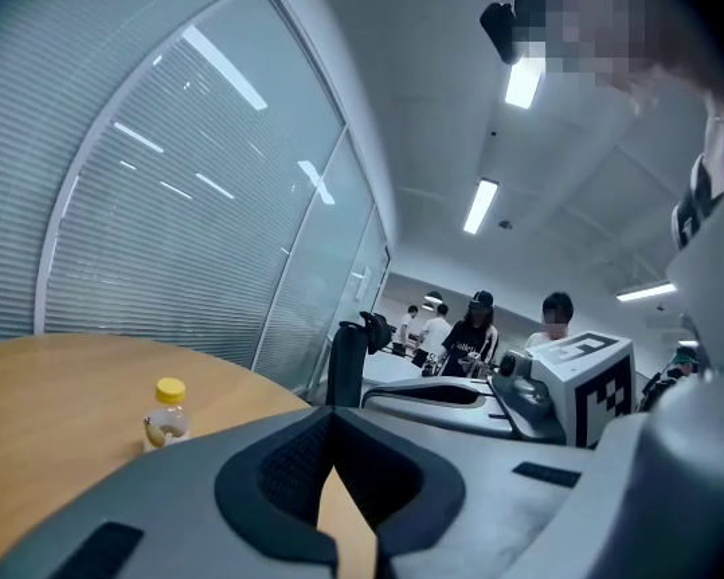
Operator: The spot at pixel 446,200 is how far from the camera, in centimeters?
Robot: 350.9 cm.
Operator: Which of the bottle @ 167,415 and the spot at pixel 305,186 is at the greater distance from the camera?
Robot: The spot at pixel 305,186.
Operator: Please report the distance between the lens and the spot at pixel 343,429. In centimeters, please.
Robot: 8.6 cm.
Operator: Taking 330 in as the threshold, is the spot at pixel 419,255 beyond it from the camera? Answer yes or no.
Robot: No.
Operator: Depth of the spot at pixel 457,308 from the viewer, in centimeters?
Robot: 449.8 cm.
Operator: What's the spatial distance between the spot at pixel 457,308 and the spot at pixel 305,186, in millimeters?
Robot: 4283 mm.
